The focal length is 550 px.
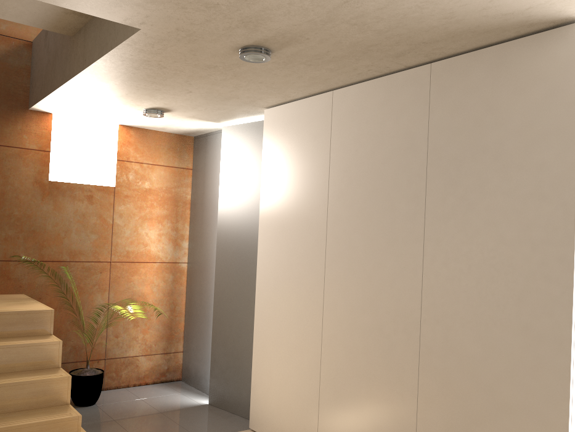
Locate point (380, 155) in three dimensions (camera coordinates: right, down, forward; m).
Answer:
(0.56, -0.36, 3.28)

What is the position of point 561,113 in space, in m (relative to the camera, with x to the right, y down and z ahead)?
(1.21, -0.45, 2.43)

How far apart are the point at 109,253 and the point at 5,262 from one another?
895 mm

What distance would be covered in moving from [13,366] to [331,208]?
2.31 metres

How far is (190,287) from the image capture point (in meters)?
5.56

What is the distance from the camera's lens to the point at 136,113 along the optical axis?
4694mm

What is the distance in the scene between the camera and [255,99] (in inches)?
159

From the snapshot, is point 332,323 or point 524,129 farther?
point 332,323

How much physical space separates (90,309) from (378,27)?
3765mm

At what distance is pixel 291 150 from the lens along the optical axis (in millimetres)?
3984

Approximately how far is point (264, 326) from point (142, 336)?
1.79 meters

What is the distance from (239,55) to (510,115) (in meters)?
1.42

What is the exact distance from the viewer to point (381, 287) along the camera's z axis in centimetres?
320

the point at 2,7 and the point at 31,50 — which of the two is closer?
the point at 2,7

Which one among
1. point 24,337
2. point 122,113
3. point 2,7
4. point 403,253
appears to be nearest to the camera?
point 403,253

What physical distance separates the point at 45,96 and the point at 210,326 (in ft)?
8.14

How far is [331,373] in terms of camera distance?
3499 millimetres

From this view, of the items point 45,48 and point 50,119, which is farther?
point 50,119

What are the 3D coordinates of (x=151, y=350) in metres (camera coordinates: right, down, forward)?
(-1.35, 1.33, 5.41)

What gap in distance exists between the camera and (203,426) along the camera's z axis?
4.30 metres

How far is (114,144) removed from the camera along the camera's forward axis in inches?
208

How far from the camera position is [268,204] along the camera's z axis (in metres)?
4.17

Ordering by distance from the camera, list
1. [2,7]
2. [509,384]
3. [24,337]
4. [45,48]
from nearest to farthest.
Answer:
[509,384] < [2,7] < [24,337] < [45,48]
